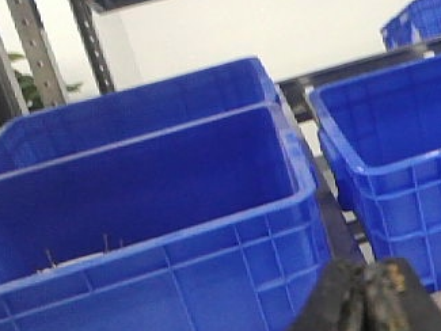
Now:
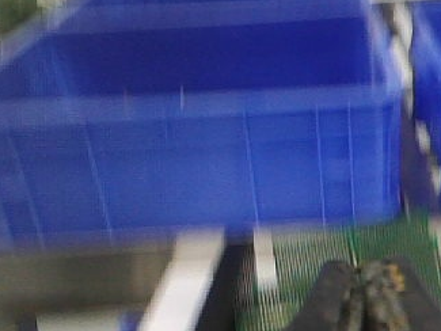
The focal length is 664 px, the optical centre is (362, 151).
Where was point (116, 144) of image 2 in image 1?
[41, 314]
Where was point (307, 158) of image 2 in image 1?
[237, 279]
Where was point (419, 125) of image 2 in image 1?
[347, 210]
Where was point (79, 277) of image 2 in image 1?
out of view
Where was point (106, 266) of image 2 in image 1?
out of view
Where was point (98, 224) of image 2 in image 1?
out of view
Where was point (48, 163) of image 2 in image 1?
out of view
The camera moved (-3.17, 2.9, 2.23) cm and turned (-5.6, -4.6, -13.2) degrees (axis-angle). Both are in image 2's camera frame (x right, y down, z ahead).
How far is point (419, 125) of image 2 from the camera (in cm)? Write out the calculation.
Same point in image 1: (347, 210)
Lens distortion: small
Corrected for the turn = (347, 210) rotated by (5.6, 4.6, 13.2) degrees = (394, 147)
Parallax in x = 394 - 419 = -25 px
Pixels from centre = 394 - 362 = 32 px
Depth = (focal length * move right - pixels from centre * move ahead) / parallax = (664 * (-3.17) - 32 * 2.23) / (-25) = (-2104.88 - 71.36) / (-25) = -2176.24 / (-25) = 87.0 cm
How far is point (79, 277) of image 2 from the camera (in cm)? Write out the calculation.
Same point in image 1: out of view, so can't triangulate
Estimated depth ≈ 64.9 cm
